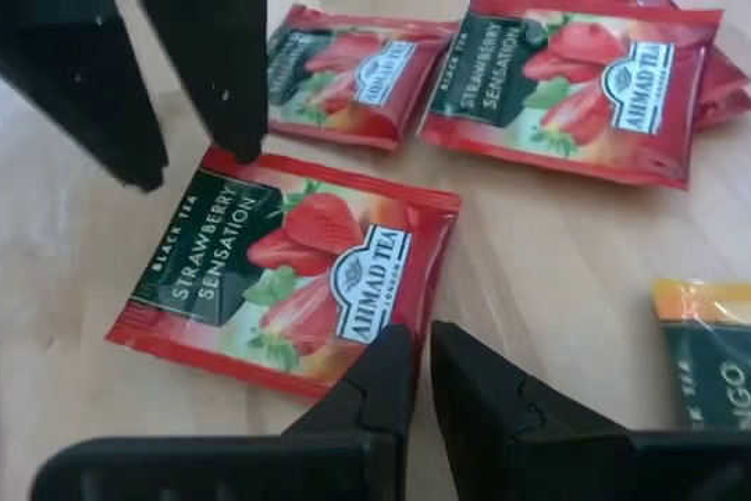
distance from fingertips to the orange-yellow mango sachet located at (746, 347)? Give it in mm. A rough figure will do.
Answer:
The Euclidean distance from the gripper fingertips to the orange-yellow mango sachet located at (746, 347) is 70 millimeters.
